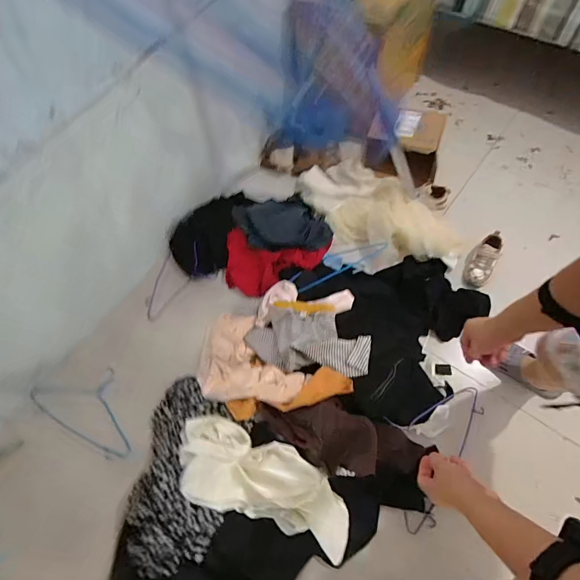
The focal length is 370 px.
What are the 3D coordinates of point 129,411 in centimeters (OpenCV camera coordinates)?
(-53.2, 40.3, 123.9)

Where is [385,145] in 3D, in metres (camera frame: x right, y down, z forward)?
(0.322, -0.484, 1.245)

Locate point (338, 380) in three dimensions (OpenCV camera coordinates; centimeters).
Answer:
(13.7, 25.6, 104.8)

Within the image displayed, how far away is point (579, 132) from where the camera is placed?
1460 millimetres

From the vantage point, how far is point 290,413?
104.6 centimetres

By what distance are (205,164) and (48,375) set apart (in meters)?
0.94

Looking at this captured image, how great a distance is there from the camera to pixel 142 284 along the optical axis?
4.557 feet

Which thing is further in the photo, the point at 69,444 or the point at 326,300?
the point at 69,444

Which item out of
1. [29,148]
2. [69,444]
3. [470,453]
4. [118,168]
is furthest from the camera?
[69,444]

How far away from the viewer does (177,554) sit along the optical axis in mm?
898

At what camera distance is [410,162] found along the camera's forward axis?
1.29 meters

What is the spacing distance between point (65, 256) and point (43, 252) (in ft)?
0.20

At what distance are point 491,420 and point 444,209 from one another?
2.346 ft

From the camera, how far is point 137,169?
47.29 inches

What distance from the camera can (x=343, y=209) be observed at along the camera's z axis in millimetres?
1324

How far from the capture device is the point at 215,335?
120.4 cm

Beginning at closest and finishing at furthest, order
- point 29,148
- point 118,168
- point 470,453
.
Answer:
point 29,148 < point 470,453 < point 118,168

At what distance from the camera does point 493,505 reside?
44.9 centimetres

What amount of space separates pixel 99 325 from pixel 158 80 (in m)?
0.84

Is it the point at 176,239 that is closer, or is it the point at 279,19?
the point at 279,19

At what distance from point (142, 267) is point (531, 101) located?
1.69 m

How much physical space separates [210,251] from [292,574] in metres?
0.99

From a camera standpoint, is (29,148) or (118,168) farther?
(118,168)
